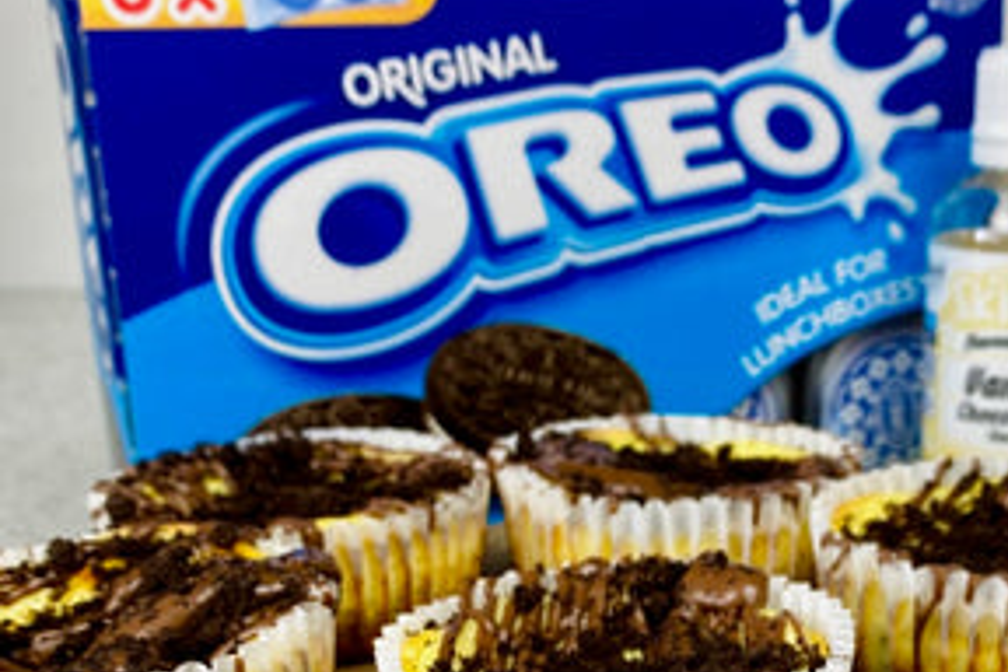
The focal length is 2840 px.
How far off is the blue oreo box seen at (498, 141) from whoever took this picture (mm)? Tell me briefly. 526 mm.
